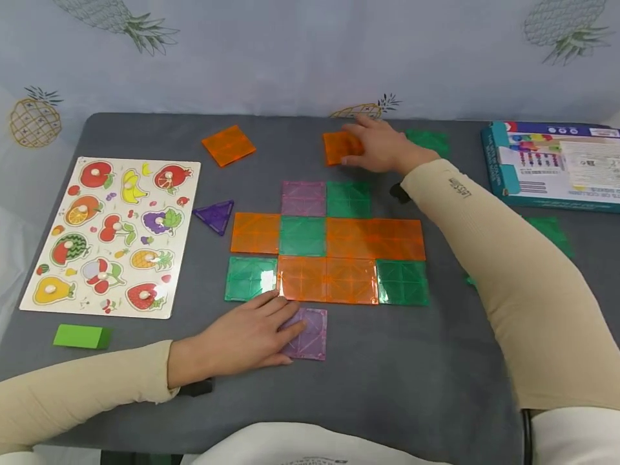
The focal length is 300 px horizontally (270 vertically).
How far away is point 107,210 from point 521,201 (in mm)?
671

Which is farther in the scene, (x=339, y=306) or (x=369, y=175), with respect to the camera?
(x=369, y=175)

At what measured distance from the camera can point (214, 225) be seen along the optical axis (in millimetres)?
467

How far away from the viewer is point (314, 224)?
0.491 meters

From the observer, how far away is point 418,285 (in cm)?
46.7

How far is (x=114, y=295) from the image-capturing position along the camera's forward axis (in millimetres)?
410

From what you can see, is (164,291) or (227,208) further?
(227,208)

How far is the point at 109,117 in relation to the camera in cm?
54.5

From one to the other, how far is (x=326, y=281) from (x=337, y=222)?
112 mm

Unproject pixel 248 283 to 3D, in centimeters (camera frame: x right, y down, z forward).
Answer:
(-9.3, 8.5, 43.6)

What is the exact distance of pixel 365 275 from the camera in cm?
46.2

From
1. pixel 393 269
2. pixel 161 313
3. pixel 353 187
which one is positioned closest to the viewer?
pixel 161 313

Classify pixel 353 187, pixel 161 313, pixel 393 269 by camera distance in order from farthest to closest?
pixel 353 187 → pixel 393 269 → pixel 161 313

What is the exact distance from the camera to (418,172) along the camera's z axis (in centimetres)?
38.7

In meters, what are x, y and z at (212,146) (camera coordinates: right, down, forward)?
(-0.178, -0.175, 0.529)

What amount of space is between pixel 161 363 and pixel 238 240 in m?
0.219

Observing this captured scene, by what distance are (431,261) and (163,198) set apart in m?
0.449

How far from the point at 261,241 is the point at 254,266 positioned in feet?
0.149

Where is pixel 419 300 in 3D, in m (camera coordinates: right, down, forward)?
(0.159, 0.111, 0.461)

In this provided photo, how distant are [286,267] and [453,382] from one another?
11.11 inches

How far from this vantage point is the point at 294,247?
18.41 inches

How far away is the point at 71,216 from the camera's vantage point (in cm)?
45.0

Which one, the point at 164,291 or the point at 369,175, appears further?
the point at 369,175
